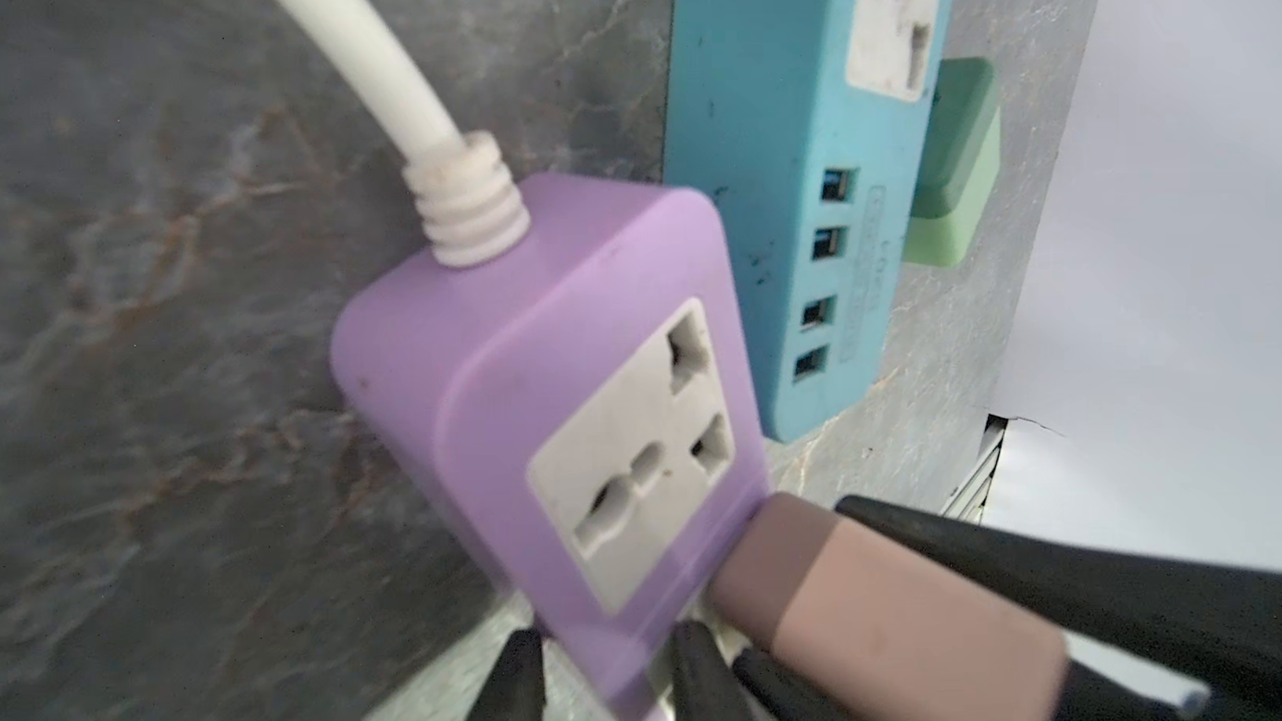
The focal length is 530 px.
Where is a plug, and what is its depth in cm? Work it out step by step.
Location: (886, 651)
Edges: (850, 710), (953, 572)
Apparent span = √((953 − 850)² + (710 − 572)²) = 172 px
Physical span ≈ 2.5 cm
Distance from the camera = focal length × physical span ÷ apparent span = 530 × 2.5 ÷ 172 = 7.7 cm
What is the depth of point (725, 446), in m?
0.087
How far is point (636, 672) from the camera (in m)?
0.084
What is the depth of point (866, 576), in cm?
8.3
